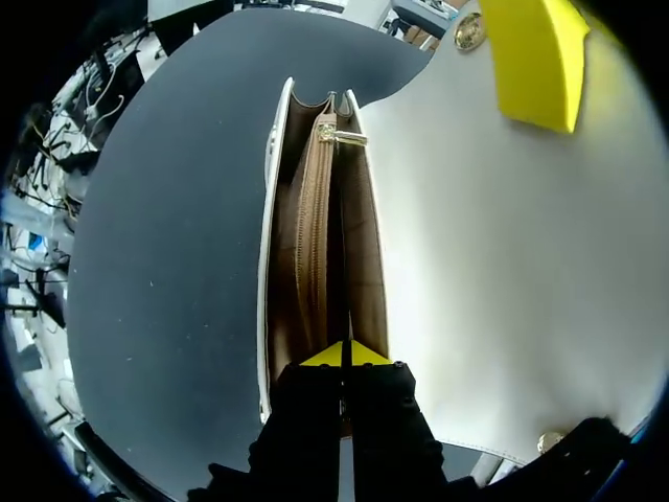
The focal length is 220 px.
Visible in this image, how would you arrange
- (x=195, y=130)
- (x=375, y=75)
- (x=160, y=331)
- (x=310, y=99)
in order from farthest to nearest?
(x=375, y=75), (x=310, y=99), (x=195, y=130), (x=160, y=331)

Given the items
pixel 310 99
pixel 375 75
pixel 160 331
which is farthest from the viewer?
pixel 375 75

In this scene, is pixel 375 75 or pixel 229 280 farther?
pixel 375 75

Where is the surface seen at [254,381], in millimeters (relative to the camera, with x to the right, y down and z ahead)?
(-81, 110, 166)

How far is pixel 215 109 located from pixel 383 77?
26.2cm

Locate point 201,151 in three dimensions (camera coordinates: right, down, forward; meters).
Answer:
(-0.148, -0.112, 0.173)

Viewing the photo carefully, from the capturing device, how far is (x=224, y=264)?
0.172m

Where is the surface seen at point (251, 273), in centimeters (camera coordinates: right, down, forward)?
(-8.1, 1.2, 17.9)

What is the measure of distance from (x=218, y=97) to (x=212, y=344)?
0.275 meters

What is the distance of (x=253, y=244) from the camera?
0.183 m

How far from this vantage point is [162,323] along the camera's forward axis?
0.474ft

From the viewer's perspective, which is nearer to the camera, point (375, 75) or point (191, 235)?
point (191, 235)

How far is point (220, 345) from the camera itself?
0.161m

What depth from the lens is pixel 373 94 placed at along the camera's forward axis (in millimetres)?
254

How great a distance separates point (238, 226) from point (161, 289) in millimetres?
97

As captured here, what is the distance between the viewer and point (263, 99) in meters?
0.200

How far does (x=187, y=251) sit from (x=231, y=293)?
57mm

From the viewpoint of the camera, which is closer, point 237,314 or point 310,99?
point 237,314

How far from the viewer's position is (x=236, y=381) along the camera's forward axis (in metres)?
0.161

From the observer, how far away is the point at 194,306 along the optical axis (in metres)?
0.158

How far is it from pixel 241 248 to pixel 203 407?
6.40 inches

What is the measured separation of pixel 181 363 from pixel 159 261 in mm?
96

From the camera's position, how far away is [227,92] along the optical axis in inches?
7.31
